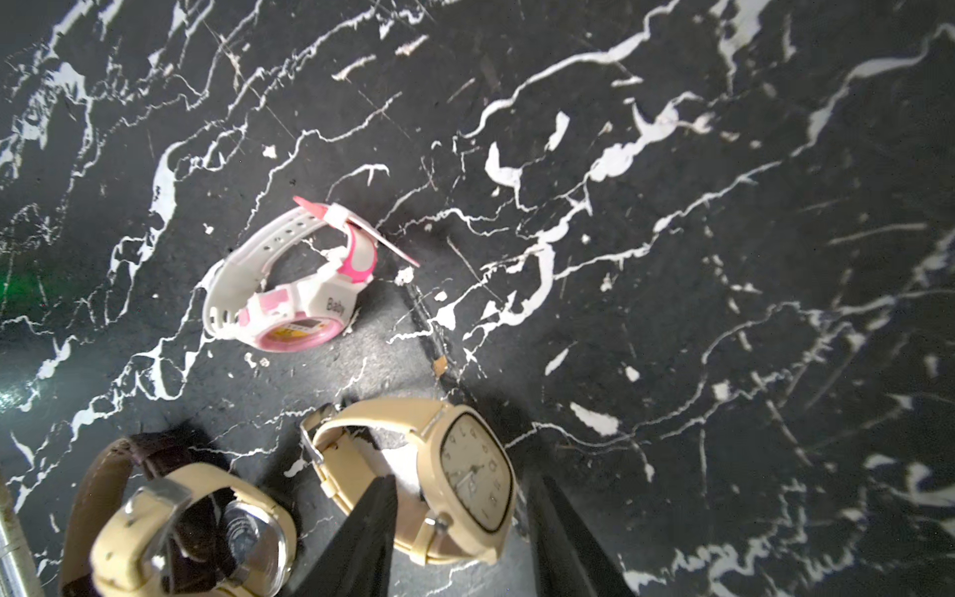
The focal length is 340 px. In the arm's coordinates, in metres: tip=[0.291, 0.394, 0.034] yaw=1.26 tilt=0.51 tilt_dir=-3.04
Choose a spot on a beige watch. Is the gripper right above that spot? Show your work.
Beige watch: pixel (475, 475)
Where the gripper would land: (468, 492)
Gap right in the image ≈ 0.002 m
Gap up in the image ≈ 0.005 m
Image right, in the arm's axes = (cos(yaw), sin(yaw)) = (cos(1.26), sin(1.26)) = (0.306, 0.952)
Image up, in the arm's axes = (-sin(yaw), cos(yaw)) = (-0.952, 0.306)
Move = gap right * image right + gap up * image up = 0.002 * (0.306, 0.952) + 0.005 * (-0.952, 0.306) = (-0.004, 0.003) m
Target = tip + move = (0.291, 0.394) + (-0.004, 0.003) = (0.287, 0.397) m
Distance to move = sqrt((-0.004)^2 + 0.003^2) = 0.005 m
Lined up (within 0.02 m)? 0.005 < 0.02, so yes
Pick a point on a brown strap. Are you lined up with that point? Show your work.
Brown strap: pixel (197, 533)
Where the gripper would land: (468, 492)
Gap right in the image ≈ -0.112 m
Gap up in the image ≈ -0.035 m
Image right, in the arm's axes = (cos(yaw), sin(yaw)) = (cos(1.26), sin(1.26)) = (0.306, 0.952)
Image up, in the arm's axes = (-sin(yaw), cos(yaw)) = (-0.952, 0.306)
Move = gap right * image right + gap up * image up = -0.112 * (0.306, 0.952) + (-0.035) * (-0.952, 0.306) = (-0.001, -0.117) m
Target = tip + move = (0.291, 0.394) + (-0.001, -0.117) = (0.290, 0.277) m
Distance to move = sqrt((-0.001)^2 + (-0.117)^2) = 0.117 m
Lined up (within 0.02 m)? 0.117 >= 0.02, so no
